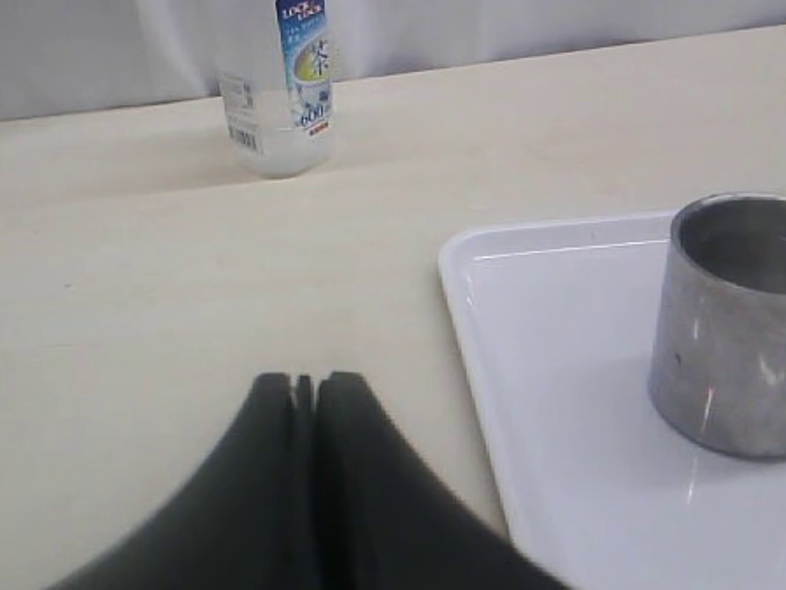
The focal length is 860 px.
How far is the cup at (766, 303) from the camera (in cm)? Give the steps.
True size ≈ 10.6 cm
Edges: (741, 456), (784, 198)
Size in pixels = sqrt((784 - 741)^2 + (456 - 198)^2) = 262 px
Distance from the camera = focal length * true size / size in pixels = 860 * 10.6 / 262 = 34.8 cm
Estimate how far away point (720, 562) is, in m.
0.309
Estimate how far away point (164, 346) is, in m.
0.433
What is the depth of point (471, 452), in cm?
35.8
